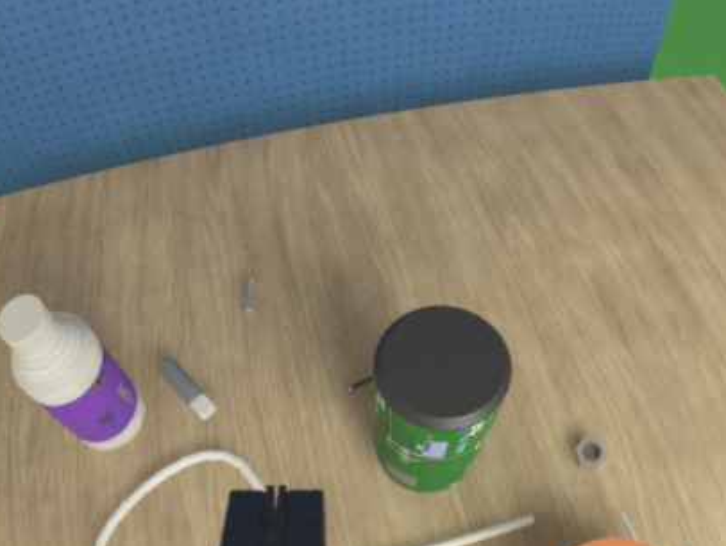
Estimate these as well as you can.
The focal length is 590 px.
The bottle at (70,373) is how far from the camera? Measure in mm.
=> 299mm
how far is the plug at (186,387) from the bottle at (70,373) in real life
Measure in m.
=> 0.097m
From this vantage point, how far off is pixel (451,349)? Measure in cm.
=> 27.4cm
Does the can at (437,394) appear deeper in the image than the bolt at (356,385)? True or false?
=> false
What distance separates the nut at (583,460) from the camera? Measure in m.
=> 0.348m
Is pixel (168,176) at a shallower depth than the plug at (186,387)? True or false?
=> false
